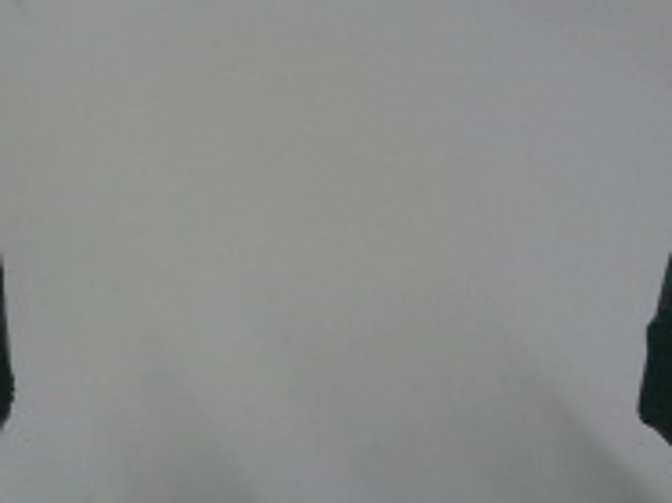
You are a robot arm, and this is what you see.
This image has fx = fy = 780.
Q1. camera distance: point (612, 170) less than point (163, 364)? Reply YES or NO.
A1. NO

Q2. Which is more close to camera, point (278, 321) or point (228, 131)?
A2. point (278, 321)

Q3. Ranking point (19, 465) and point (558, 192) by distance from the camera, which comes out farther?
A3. point (558, 192)

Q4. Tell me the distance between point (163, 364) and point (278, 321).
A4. ~0.033 meters

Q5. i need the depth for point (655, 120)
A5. ~0.275 meters

